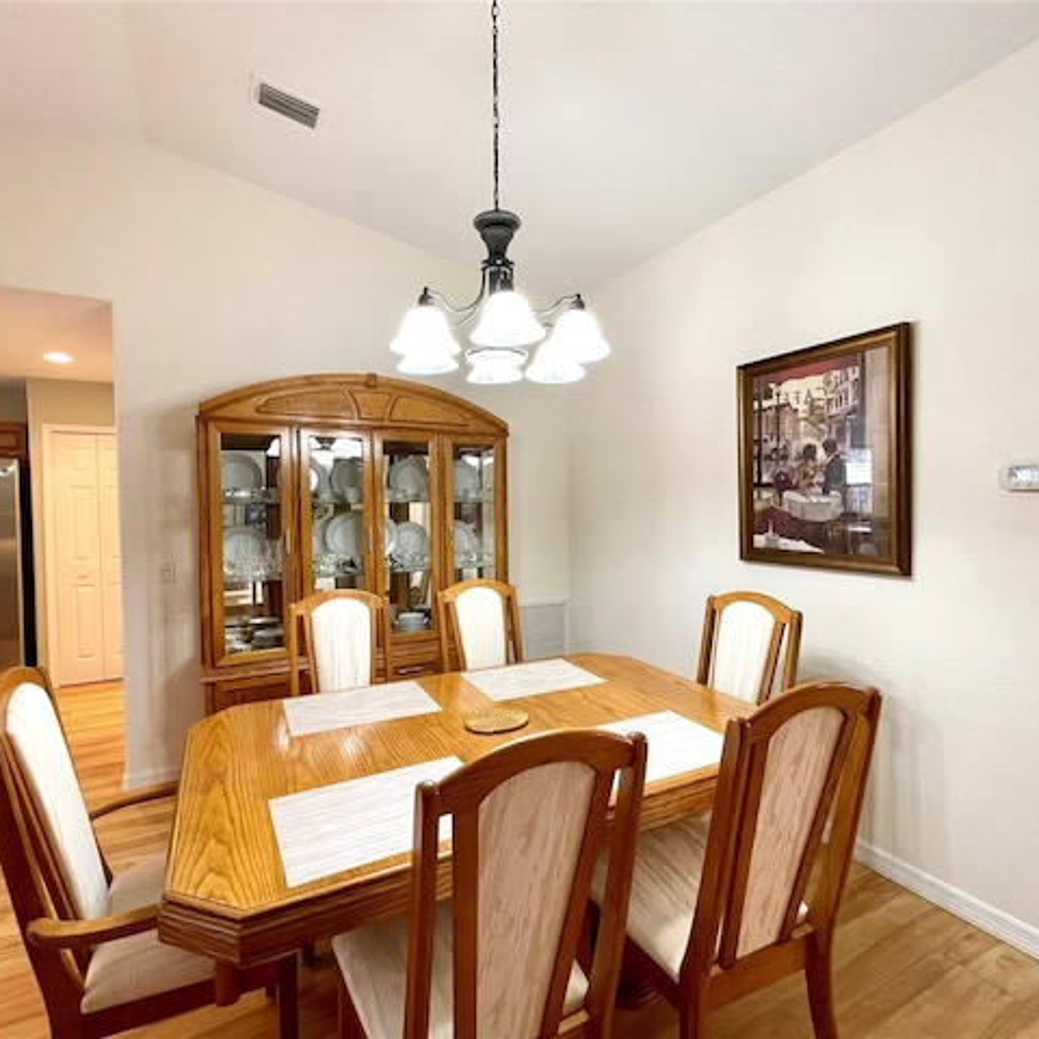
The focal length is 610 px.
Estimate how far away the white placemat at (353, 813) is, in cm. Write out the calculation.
Endpoints: (268, 811), (461, 764)
True size ≈ 39.8 cm
Apparent size = sqrt((461 - 268)^2 + (811 - 764)^2) = 199 px
Depth = focal length * true size / apparent size = 610 * 39.8 / 199 = 122.0 cm
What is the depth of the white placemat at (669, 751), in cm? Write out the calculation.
Endpoints: (601, 727), (722, 749)
True size ≈ 32.1 cm
Apparent size = sqrt((722 - 601)^2 + (749 - 727)^2) = 123 px
Depth = focal length * true size / apparent size = 610 * 32.1 / 123 = 159.2 cm
